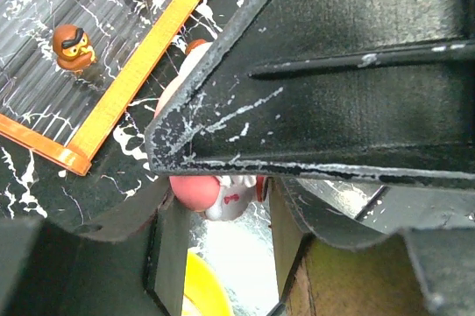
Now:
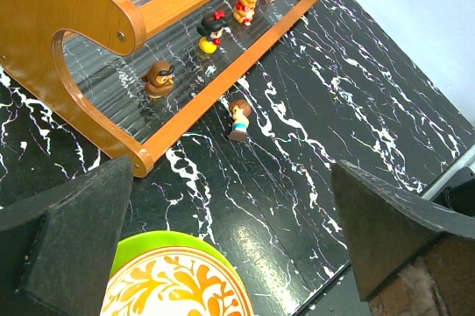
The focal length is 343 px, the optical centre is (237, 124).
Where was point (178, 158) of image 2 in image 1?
[129, 137]
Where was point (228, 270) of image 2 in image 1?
hidden
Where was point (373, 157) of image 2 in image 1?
hidden
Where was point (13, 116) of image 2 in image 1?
out of view
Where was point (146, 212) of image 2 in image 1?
[99, 212]
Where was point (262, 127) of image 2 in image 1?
hidden
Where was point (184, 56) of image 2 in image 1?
out of view
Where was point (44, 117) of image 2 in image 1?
out of view
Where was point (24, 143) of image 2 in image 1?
out of view
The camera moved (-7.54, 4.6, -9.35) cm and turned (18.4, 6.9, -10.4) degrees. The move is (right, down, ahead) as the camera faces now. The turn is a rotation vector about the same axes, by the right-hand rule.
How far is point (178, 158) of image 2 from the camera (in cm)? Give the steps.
Match in image 1: (129, 137)
Lens distortion: small
Without the rotation = (129, 137) rotated by (-18.4, -6.9, 10.4) degrees = (62, 229)
Parallax in x = 62 − 178 = -116 px
Pixels from centre = 62 − 237 = -175 px
Depth = (focal length × move right − pixels from centre × move ahead) / parallax = (343 × (-7.54) − (-175) × (-9.35)) / (-116) = (-2586.22 − 1636.25) / (-116) = -4222.47 / (-116) = 36.4 cm
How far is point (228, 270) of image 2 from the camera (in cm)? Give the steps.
Match in image 1: hidden, so can't triangulate
Estimated depth ≈ 25.7 cm
